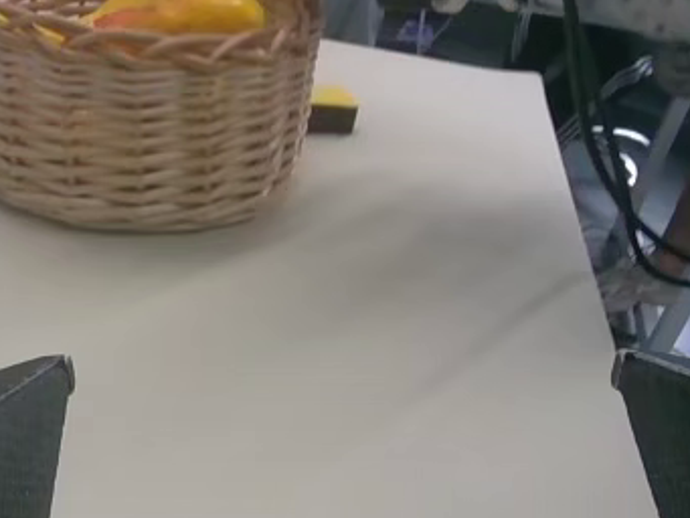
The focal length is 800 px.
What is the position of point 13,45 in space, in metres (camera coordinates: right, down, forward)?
(-0.145, -0.094, 0.342)

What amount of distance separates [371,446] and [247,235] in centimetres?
15.0

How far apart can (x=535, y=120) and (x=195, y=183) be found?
0.376 meters

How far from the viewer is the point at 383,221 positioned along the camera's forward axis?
18.29 inches

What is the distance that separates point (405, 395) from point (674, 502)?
25.0cm

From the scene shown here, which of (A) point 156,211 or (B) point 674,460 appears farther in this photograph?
(A) point 156,211

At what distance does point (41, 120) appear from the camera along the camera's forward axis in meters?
0.357

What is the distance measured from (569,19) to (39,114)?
258 millimetres

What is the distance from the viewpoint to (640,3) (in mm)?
412

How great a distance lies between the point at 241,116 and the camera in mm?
381

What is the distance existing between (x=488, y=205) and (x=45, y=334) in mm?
299

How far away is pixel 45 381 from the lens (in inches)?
3.45

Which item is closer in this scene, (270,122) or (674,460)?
(674,460)

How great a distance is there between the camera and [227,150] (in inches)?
15.26

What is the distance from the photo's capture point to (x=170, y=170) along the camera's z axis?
0.378 metres

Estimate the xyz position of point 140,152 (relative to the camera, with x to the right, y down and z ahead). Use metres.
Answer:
(-0.095, -0.049, 0.367)

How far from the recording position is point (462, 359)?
1.217 feet

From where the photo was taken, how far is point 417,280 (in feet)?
1.375

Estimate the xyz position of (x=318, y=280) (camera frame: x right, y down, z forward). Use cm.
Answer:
(-1.3, 1.1, 39.6)

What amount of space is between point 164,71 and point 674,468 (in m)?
0.300
